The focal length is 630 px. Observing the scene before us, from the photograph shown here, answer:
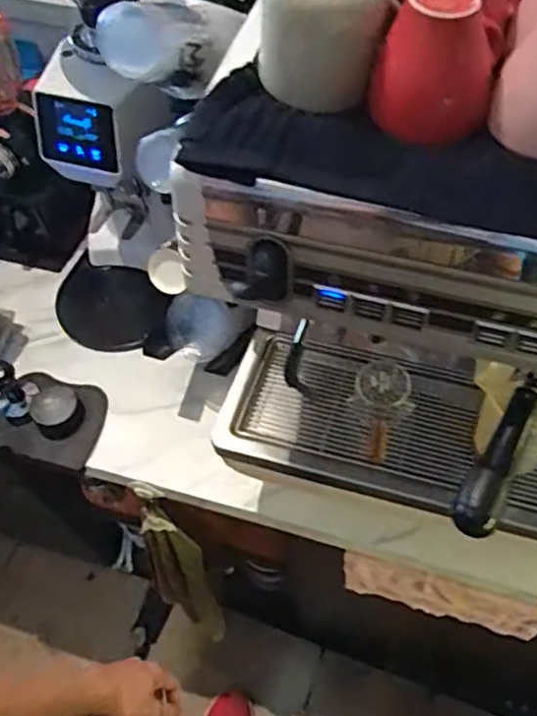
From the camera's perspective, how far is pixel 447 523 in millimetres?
793

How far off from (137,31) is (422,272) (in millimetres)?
325

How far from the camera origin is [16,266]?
43.21 inches

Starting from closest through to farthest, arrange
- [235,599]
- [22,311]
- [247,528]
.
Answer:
[22,311], [247,528], [235,599]

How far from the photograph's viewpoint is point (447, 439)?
2.245ft

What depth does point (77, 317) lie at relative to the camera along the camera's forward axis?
3.367 ft

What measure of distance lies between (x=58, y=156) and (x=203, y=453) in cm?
43.4

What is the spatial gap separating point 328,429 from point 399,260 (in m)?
0.312

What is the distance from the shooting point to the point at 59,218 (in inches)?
40.69

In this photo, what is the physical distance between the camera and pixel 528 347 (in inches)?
17.45

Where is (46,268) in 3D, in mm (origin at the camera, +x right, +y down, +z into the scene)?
(-363, -151, 1088)

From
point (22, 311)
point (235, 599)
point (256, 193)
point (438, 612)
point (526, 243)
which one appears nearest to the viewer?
point (526, 243)

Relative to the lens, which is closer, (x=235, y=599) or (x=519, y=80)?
(x=519, y=80)

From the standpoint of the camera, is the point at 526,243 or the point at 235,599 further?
the point at 235,599

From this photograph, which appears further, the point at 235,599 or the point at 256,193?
the point at 235,599

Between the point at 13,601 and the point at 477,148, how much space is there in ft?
5.227

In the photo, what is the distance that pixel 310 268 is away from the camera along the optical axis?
0.464 metres

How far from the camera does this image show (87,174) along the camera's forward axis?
848 millimetres

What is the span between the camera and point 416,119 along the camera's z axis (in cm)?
43.5

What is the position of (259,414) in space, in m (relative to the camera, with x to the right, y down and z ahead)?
(-0.008, 0.064, 0.720)

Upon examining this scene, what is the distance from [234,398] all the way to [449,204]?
15.46 inches

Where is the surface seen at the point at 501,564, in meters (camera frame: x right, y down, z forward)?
(0.290, 0.256, 0.760)

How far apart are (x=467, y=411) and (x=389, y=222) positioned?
0.346 metres
